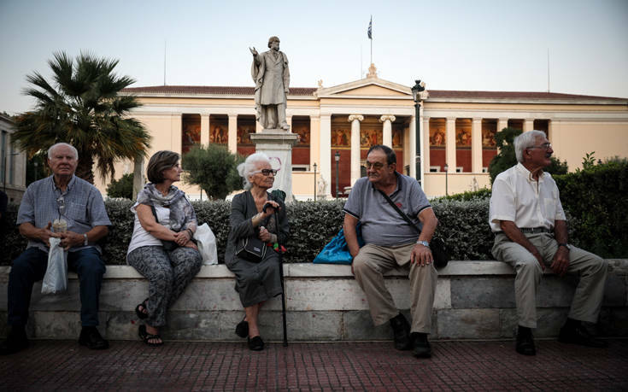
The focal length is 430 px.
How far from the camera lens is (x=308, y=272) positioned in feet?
12.1

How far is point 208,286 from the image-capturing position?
369 centimetres

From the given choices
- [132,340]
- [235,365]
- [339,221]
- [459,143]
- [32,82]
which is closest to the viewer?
[235,365]

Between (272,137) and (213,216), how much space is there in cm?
532

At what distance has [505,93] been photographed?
154 ft

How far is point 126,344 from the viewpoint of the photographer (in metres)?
3.54

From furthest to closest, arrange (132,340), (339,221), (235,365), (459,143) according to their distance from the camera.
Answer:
(459,143) → (339,221) → (132,340) → (235,365)

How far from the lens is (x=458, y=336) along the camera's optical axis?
12.2 ft

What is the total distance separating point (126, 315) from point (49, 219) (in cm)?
104

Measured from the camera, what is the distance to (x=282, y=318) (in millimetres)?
3668

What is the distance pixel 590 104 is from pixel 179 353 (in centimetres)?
4986

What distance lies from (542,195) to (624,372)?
1.51 metres

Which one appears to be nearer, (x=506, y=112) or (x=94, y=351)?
(x=94, y=351)

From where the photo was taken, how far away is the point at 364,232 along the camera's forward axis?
3764 millimetres

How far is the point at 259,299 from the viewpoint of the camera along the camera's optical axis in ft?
11.2

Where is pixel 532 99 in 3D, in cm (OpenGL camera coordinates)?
(2114, 933, -4197)

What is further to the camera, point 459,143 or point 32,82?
point 459,143

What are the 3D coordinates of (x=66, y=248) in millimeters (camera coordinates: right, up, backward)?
(-1999, -421, -3504)

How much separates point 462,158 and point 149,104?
1205 inches

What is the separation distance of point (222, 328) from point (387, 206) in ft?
5.70

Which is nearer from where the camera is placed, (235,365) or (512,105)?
(235,365)

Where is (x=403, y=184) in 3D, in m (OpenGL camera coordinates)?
(0.77, 0.10, -3.73)

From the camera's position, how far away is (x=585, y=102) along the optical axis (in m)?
42.8
